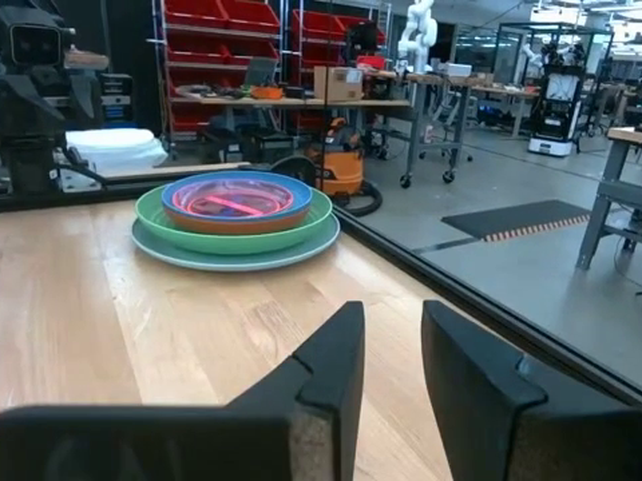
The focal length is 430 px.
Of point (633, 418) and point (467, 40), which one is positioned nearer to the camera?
point (633, 418)

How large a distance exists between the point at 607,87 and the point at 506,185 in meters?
2.186

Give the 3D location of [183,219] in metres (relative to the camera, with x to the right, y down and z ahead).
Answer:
(-0.157, -0.024, 0.511)

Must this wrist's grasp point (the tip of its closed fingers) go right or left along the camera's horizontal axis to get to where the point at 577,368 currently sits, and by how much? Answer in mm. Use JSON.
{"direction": "right", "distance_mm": 192}

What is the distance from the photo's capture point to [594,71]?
16.229ft

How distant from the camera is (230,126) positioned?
3188mm

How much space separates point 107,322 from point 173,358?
0.279 ft

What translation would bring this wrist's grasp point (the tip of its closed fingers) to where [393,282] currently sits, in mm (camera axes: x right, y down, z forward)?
(65, 28, 373)

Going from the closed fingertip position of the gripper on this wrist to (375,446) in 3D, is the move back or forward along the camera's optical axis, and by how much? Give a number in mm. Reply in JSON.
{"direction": "forward", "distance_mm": 168}

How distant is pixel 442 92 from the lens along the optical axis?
3946mm

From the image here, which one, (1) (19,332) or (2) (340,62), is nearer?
(1) (19,332)

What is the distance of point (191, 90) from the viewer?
10.981ft

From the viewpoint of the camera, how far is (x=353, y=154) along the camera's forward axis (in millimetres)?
3333

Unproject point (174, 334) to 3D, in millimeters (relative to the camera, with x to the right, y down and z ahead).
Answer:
(-125, 81, 379)

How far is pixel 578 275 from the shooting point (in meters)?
2.416

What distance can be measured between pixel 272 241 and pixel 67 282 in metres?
0.209

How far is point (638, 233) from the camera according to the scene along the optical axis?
2340 millimetres

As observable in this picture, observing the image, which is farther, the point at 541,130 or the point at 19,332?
the point at 541,130

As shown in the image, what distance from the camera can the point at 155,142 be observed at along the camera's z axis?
93.42 inches

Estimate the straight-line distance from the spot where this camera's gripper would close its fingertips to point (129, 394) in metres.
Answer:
0.270

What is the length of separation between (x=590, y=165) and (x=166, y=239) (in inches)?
219.38

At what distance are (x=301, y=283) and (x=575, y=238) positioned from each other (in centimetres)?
306.6

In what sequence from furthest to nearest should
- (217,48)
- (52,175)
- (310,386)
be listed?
(217,48) → (52,175) → (310,386)

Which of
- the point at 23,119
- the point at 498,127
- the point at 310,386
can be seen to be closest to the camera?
the point at 310,386

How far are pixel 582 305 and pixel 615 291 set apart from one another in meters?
0.321

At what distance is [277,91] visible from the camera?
3.151 meters

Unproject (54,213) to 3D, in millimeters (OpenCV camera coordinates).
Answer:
(-372, -38, 627)
